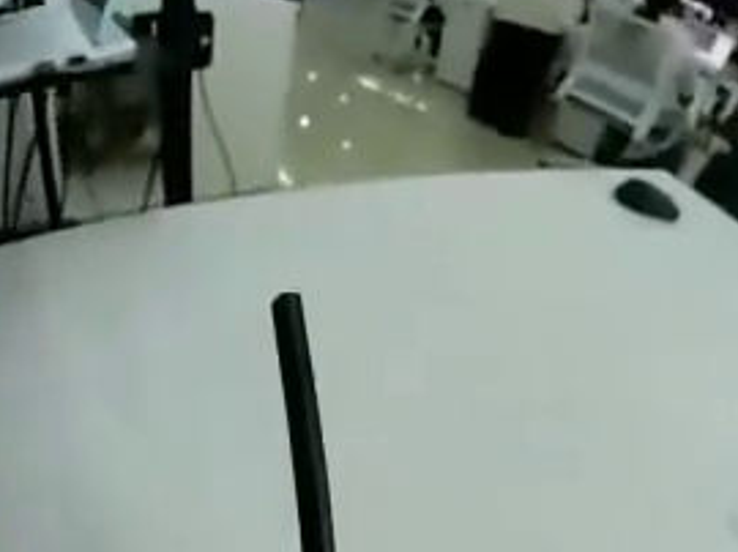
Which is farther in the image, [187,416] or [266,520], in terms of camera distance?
[187,416]

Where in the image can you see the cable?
(304, 479)

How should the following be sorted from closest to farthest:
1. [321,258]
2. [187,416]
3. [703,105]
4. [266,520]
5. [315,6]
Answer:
[266,520] → [187,416] → [321,258] → [703,105] → [315,6]

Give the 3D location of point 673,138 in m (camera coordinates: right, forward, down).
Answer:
(1.489, 2.510, -0.725)

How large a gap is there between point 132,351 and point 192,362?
0.129 ft

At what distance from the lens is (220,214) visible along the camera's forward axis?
48.6cm

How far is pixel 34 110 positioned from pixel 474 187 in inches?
49.94

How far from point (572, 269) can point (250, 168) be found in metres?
1.725

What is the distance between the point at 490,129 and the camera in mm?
3407

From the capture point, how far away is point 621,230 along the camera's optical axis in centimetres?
64.2

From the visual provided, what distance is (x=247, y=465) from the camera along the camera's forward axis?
0.278m

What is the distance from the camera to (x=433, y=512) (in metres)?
0.276

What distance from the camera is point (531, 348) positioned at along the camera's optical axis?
1.345 ft

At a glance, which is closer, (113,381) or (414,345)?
(113,381)

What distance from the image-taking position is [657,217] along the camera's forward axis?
709 millimetres

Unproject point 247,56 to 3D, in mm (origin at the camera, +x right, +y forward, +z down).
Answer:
(-379, 1798, -742)

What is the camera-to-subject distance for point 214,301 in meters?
0.386

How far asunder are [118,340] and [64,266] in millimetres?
101
